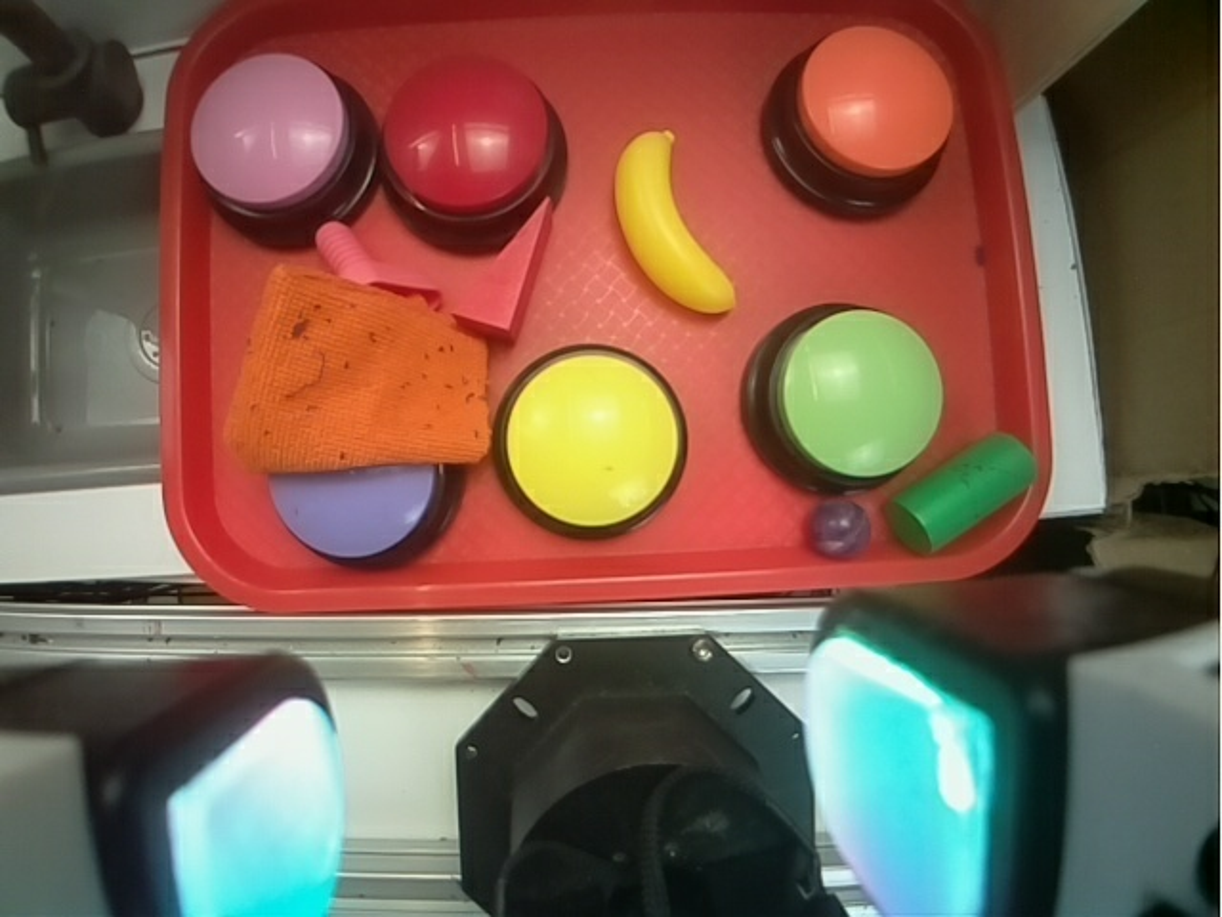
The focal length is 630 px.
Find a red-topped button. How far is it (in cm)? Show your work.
Location: (470, 128)
Endpoints: (383, 128), (553, 153)
Span in the image = sqrt((553 - 383)**2 + (153 - 128)**2) = 172 px
Real span ~ 7.4 cm
Distance = focal length * real span / span in the image = 630 * 7.4 / 172 = 27.1 cm
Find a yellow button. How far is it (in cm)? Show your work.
Location: (589, 436)
Endpoints: (522, 509), (655, 375)
Span in the image = sqrt((655 - 522)**2 + (509 - 375)**2) = 189 px
Real span ~ 8.0 cm
Distance = focal length * real span / span in the image = 630 * 8.0 / 189 = 26.7 cm
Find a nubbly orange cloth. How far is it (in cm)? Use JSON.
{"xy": [358, 377], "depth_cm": 23.3}
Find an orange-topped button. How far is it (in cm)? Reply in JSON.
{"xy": [875, 102], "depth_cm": 26.2}
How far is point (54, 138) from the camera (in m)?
0.306
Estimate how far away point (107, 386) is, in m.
0.305
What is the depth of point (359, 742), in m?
0.288
